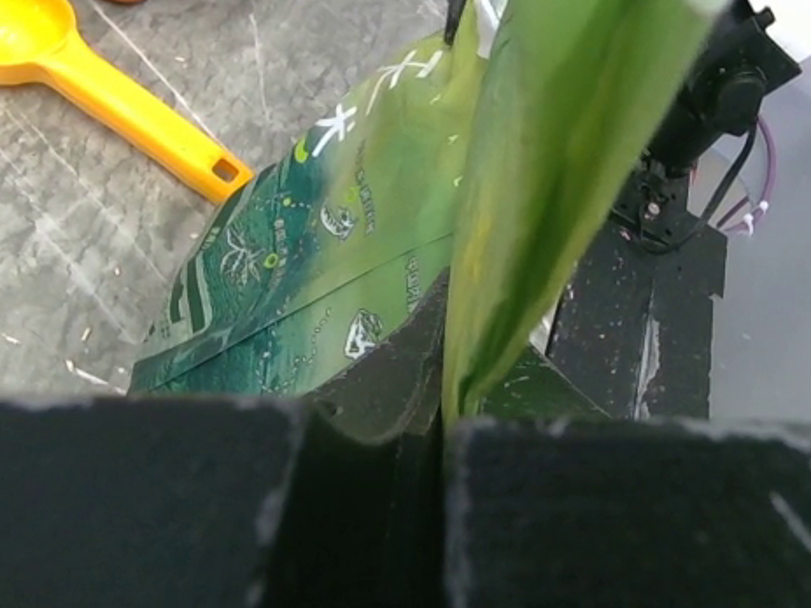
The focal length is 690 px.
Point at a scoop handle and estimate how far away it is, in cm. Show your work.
Pixel: (77, 74)
Edge pixels: (128, 141), (160, 100)
Size in the image = sqrt((160 - 128)^2 + (141 - 100)^2) = 52 px
True size ≈ 2.6 cm
Distance from the camera = focal length * true size / size in the image = 690 * 2.6 / 52 = 34.5 cm
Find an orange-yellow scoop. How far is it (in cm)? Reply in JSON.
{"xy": [7, 25], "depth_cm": 34.6}
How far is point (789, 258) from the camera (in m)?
0.581
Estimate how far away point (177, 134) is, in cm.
34.8
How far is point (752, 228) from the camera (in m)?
0.577
